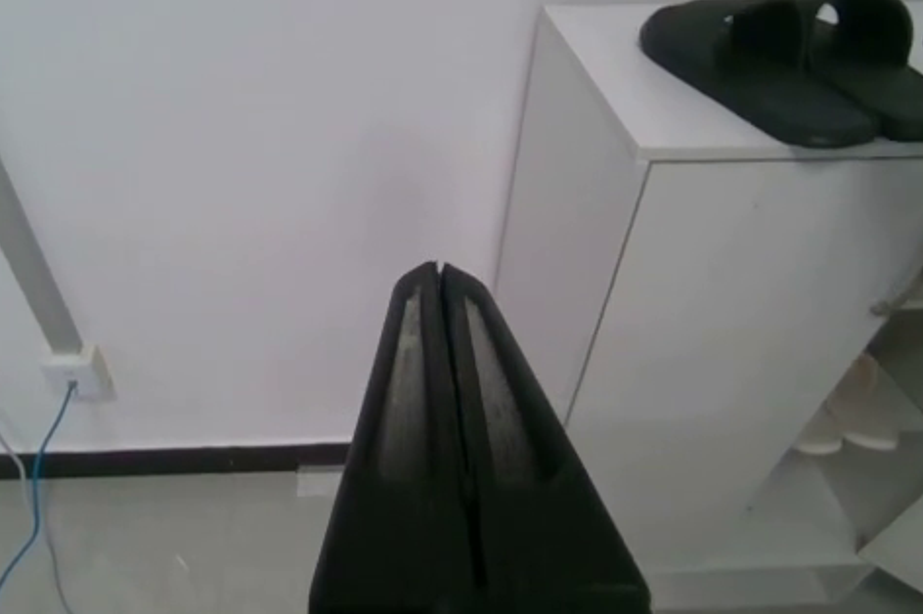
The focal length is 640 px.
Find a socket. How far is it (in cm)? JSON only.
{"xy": [65, 366], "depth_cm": 70.3}
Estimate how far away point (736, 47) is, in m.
0.380
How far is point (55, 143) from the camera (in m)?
0.549
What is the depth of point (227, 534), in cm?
83.2
